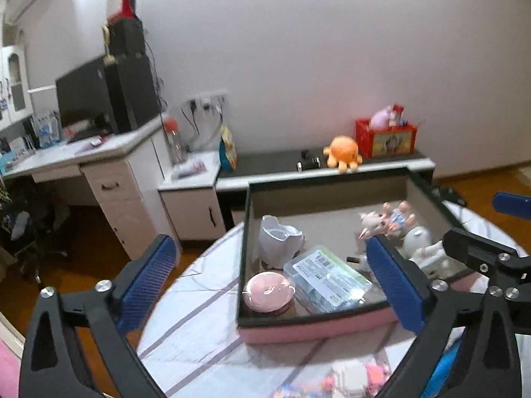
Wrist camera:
Going straight to the monitor from the white vase, does the wrist move toward the image's left or right side?

left

Suppose a cable pulls the white vase and the monitor toward the lens at the same speed. Does the monitor arrive first?

no

A lid slides in horizontally and hides the monitor only after hiding the doll. From which side of the image does it enter: left or right?

right

Suppose a toy car drives from the red box at pixel (386, 139) straight to the photo's left side. Does it have to cross the middle of the photo?

yes

